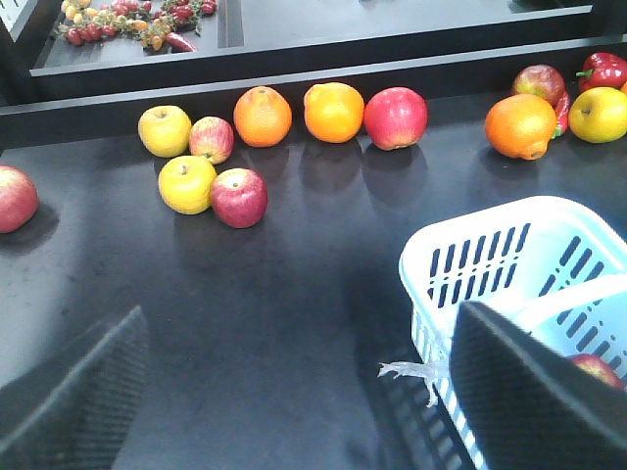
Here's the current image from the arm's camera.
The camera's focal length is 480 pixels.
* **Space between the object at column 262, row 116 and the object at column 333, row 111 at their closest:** 2.2 cm
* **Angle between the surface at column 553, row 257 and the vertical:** 5°
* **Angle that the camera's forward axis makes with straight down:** 39°
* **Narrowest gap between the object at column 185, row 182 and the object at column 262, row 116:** 9.3 cm
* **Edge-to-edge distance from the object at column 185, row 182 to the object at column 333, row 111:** 16.3 cm
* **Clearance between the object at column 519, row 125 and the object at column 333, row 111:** 17.4 cm
